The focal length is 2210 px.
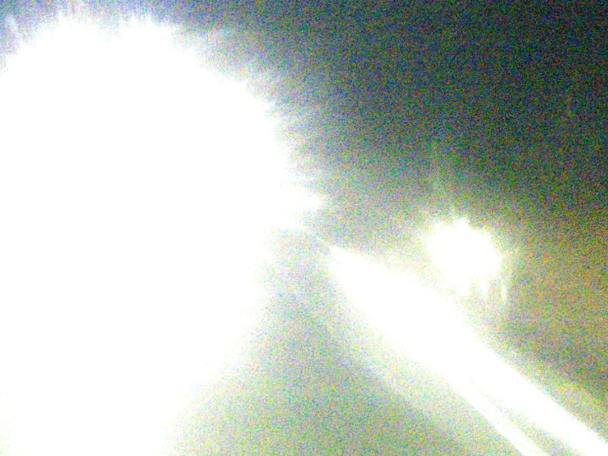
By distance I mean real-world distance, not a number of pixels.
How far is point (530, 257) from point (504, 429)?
1553 cm

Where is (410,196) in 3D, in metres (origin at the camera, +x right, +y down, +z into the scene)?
(1.26, -0.38, 26.26)

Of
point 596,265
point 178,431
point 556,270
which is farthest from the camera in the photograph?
point 556,270

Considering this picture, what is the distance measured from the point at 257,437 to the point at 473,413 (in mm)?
1983

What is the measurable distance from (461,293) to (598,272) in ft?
8.06

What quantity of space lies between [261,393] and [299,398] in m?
0.29

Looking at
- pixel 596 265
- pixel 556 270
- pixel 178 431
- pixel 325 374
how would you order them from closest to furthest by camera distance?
pixel 178 431 < pixel 325 374 < pixel 596 265 < pixel 556 270

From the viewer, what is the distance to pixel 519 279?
2758 cm

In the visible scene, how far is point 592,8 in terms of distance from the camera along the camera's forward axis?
139ft

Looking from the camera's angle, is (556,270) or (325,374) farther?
(556,270)

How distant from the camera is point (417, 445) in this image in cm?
1280

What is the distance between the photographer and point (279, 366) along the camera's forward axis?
58.1ft

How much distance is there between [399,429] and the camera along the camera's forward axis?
13.5 m

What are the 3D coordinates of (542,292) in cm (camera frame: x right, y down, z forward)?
(270, 73, 2510)

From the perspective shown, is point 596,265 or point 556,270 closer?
point 596,265

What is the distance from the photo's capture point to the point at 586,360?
17.6 metres

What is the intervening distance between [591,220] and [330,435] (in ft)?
51.4

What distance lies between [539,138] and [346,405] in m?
35.4

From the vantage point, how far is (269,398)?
1512 centimetres

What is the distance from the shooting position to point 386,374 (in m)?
17.3

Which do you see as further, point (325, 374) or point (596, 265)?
point (596, 265)

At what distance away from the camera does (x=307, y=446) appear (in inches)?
491

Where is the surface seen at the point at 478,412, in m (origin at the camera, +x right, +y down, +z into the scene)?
(1.14, 1.20, 14.47)
